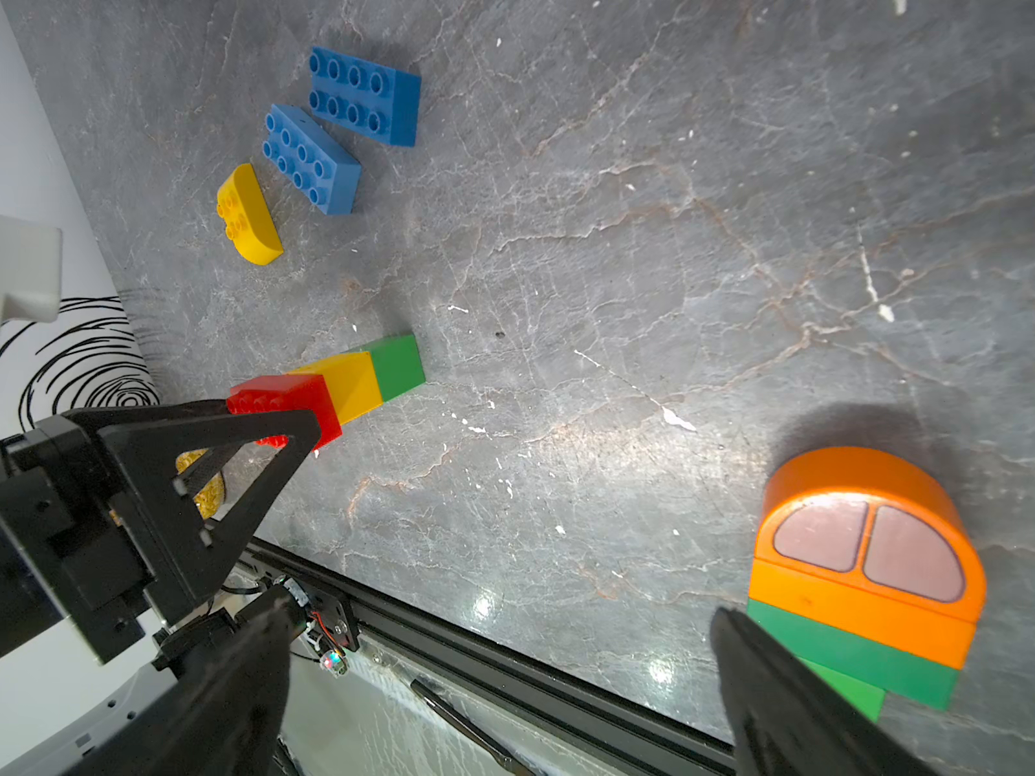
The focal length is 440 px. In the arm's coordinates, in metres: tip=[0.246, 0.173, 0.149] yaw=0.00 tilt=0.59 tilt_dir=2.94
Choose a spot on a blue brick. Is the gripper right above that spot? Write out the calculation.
Blue brick: at (318, 165)
Where the gripper would land: (672, 409)
Error right in the picture ≈ -0.210 m
Error up in the picture ≈ 0.106 m
Picture right, in the arm's axes = (cos(yaw), sin(yaw)) = (cos(0.00), sin(0.00)) = (1.000, 0.000)
Picture up, in the arm's axes = (-sin(yaw), cos(yaw)) = (0.000, 1.000)
Move = error right * picture right + error up * picture up = -0.210 * (1.000, 0.000) + 0.106 * (0.000, 1.000) = (-0.210, 0.106) m
Goal = tip + move = (0.246, 0.173) + (-0.210, 0.106) = (0.036, 0.279) m
Distance to move = sqrt((-0.210)^2 + 0.106^2) = 0.235 m
Lined up (within 0.02 m)? 0.235 >= 0.02, so no
